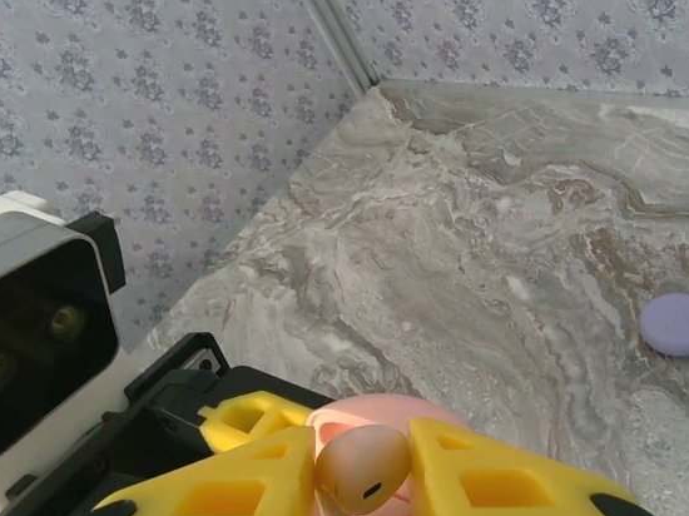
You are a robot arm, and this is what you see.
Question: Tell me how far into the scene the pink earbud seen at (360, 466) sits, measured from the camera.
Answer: The camera is 85 millimetres from the pink earbud seen at (360, 466).

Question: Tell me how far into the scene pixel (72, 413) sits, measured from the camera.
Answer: The camera is 139 millimetres from pixel (72, 413).

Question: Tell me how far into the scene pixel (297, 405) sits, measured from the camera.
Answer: The camera is 139 millimetres from pixel (297, 405).

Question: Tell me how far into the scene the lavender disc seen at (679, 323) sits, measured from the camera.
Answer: The camera is 351 millimetres from the lavender disc seen at (679, 323).

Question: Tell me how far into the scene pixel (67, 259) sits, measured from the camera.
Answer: The camera is 112 millimetres from pixel (67, 259).

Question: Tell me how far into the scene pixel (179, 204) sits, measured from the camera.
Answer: The camera is 741 millimetres from pixel (179, 204).

